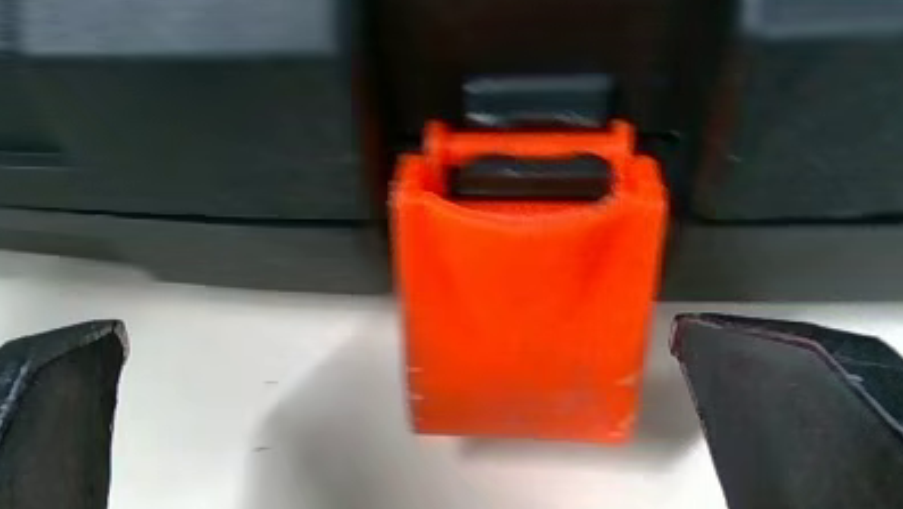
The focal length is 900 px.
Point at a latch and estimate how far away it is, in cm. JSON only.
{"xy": [527, 306], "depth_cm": 10.1}
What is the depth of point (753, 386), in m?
0.09
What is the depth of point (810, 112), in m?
0.09
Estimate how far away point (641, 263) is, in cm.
9.6
